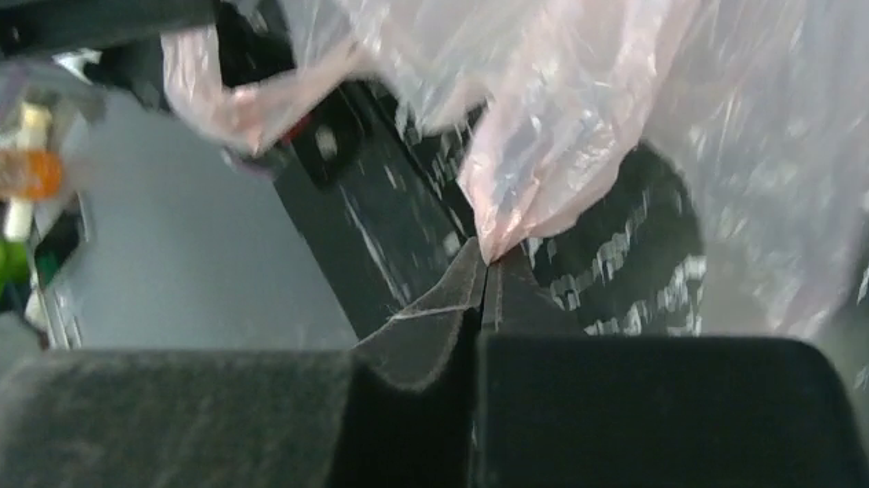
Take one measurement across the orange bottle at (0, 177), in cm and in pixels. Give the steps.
Actual span ≈ 6.2 cm
Edge pixels: (0, 149), (0, 200)
Span in the image = 200 - 149 = 51 px
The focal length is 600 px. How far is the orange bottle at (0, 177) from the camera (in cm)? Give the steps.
Depth = focal length × actual span / span in the image = 600 × 6.2 / 51 = 72.9 cm
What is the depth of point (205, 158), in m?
0.57
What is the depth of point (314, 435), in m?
0.03
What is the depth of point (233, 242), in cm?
53.8
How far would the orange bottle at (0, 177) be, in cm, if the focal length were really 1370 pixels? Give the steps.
Depth = focal length × actual span / span in the image = 1370 × 6.2 / 51 = 166.5 cm
